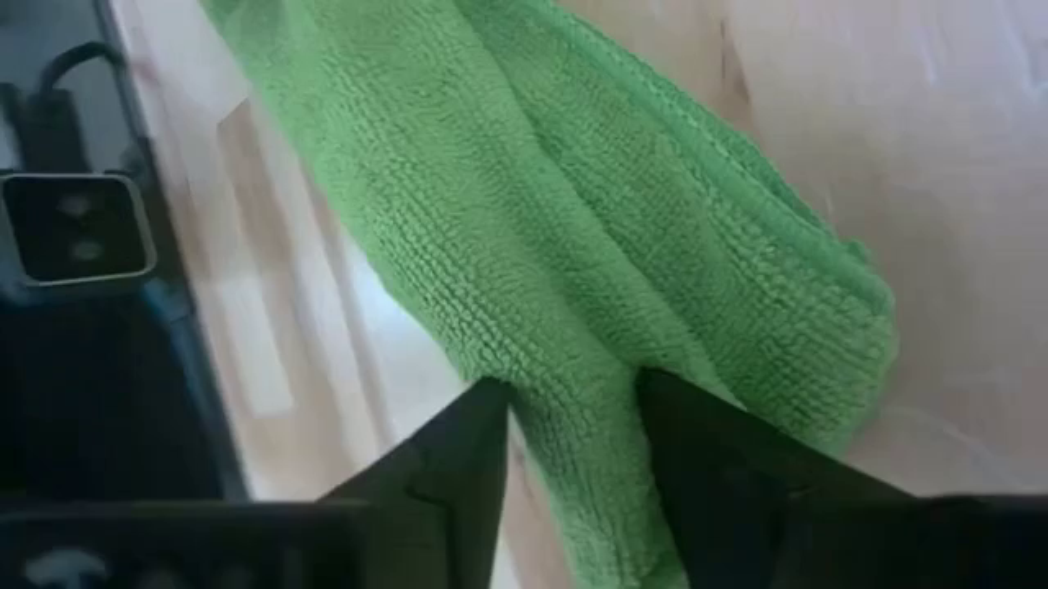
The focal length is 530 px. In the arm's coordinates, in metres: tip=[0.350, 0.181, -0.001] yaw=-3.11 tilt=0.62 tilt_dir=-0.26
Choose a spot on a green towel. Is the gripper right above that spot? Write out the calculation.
Green towel: pixel (583, 229)
Going straight down, the gripper lands at: (577, 387)
Gap right in the image: about 0.000 m
Gap up in the image: about 0.033 m
Image right, in the arm's axes = (cos(yaw), sin(yaw)) = (cos(-3.11), sin(-3.11)) = (-1.000, -0.032)
Image up, in the arm's axes = (-sin(yaw), cos(yaw)) = (0.032, -1.000)
Move = gap right * image right + gap up * image up = 0.000 * (-1.000, -0.032) + 0.033 * (0.032, -1.000) = (0.001, -0.033) m
Goal = tip + move = (0.350, 0.181) + (0.001, -0.033) = (0.351, 0.148) m
Length of the move = sqrt(0.001^2 + (-0.033)^2) = 0.033 m
Lined up (within 0.02 m)? 0.033 >= 0.02, so no
